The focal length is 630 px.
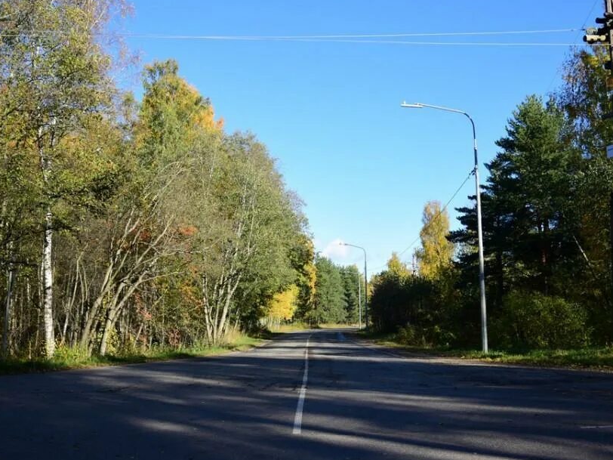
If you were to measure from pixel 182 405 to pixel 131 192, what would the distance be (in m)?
15.4

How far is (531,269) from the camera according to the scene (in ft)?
123

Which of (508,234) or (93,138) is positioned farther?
(508,234)

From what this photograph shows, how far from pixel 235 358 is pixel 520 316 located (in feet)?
44.3

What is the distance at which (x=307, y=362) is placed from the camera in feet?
72.8

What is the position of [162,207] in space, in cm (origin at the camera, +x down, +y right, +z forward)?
(-101, -641, 2797)

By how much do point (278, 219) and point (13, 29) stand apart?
29.2 meters

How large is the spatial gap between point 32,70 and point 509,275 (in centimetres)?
2996

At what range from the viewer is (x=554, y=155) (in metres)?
34.6

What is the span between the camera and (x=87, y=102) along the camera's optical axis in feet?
63.5

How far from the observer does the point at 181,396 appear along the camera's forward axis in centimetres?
1245

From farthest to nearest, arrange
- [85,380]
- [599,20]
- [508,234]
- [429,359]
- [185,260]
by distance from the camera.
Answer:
1. [508,234]
2. [185,260]
3. [429,359]
4. [599,20]
5. [85,380]

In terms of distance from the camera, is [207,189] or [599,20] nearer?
[599,20]

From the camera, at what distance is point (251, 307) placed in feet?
184

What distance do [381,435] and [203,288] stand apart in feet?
109

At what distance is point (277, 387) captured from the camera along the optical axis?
1412 centimetres

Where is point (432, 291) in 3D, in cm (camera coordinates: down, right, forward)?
(478, 984, 4957)

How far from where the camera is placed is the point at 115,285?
29753 mm

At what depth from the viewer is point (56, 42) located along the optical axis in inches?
731

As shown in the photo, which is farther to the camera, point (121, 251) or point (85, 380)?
point (121, 251)

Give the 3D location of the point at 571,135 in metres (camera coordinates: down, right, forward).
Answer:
(-5.08, 14.26, 33.80)

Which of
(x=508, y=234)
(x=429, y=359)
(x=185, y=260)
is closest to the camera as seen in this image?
(x=429, y=359)

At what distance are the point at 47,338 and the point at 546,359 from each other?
16772 millimetres
